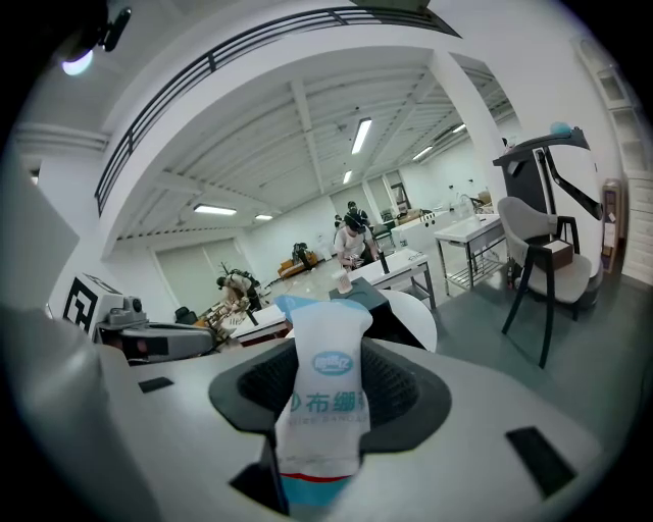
From this vantage point, how far off is the spot at pixel (369, 186) (feet)? 19.3
What distance is the spot at pixel (411, 268) from the camera at (feet)? 3.9
I'd like the distance from the camera to the spot at pixel (327, 162). Give it in feet. 13.2
What distance separates the spot at pixel (328, 148) from the camera (feet)? 10.6
Between the spot at pixel (232, 313) and the spot at pixel (327, 162), what's the distance (feet)? 17.0
Guess how far the spot at pixel (232, 133) is from the lens. Give it in feet. 5.1
Which one is closer to the lens, the spot at pixel (332, 212) or the spot at pixel (232, 313), in this image? spot at pixel (232, 313)
In the actual world, the spot at pixel (411, 268) is how far from the spot at pixel (369, 186) (feet)? 19.1
